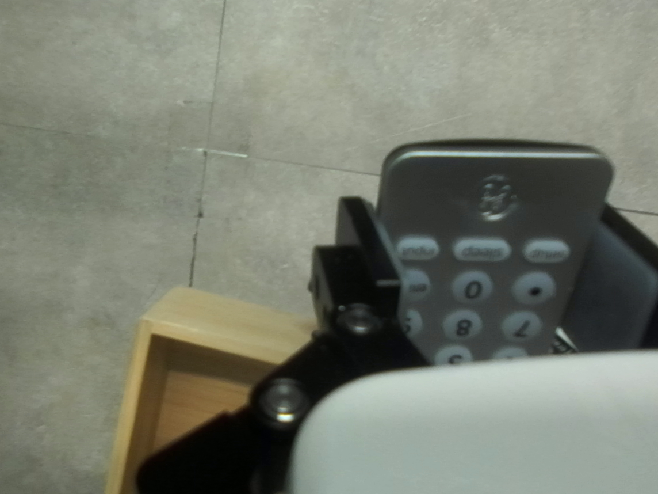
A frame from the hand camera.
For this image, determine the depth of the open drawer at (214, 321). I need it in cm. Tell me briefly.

Looks like 26 centimetres.

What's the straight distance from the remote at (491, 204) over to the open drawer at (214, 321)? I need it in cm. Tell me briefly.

Estimated: 15 centimetres.

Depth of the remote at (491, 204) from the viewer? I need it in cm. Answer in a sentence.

I'd say 14 centimetres.

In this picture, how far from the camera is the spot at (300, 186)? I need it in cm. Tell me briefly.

Estimated at 38 centimetres.

